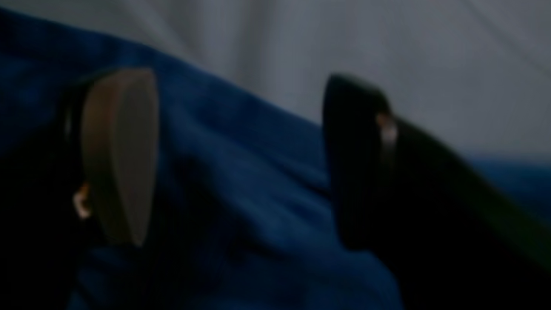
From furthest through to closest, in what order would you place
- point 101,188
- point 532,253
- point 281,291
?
point 281,291
point 101,188
point 532,253

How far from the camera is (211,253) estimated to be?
19.6 centimetres

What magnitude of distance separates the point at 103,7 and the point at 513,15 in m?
0.225

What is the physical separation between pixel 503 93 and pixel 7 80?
269 mm

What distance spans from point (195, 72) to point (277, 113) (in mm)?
51

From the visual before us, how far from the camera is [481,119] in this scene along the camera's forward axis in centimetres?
20.1

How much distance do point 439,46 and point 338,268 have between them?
0.394 ft

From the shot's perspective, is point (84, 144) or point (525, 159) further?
point (525, 159)

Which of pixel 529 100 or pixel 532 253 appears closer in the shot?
pixel 532 253

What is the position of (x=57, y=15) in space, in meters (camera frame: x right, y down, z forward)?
(-0.135, -0.086, 0.234)

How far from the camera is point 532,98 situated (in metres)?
0.200

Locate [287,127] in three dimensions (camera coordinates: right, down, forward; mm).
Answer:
(5, -14, 205)

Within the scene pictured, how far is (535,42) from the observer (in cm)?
20.5

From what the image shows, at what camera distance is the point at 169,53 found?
22.2 cm

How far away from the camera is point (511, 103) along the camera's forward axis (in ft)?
0.659

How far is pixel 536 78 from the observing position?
0.663 feet

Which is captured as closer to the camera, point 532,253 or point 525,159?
point 532,253

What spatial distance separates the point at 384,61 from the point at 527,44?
0.221 ft

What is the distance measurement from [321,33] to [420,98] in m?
0.061

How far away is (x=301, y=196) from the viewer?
0.198 m

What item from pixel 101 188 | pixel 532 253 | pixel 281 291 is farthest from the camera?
pixel 281 291

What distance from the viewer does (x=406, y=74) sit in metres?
0.208

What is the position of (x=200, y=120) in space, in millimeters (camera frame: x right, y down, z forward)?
(-40, -18, 209)
